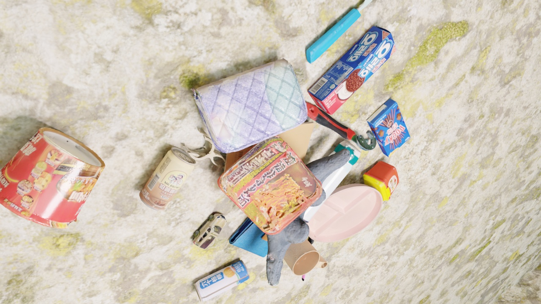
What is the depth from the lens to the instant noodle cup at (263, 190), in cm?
82.4
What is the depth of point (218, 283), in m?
0.957
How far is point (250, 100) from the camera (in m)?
0.691
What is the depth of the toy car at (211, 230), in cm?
88.9
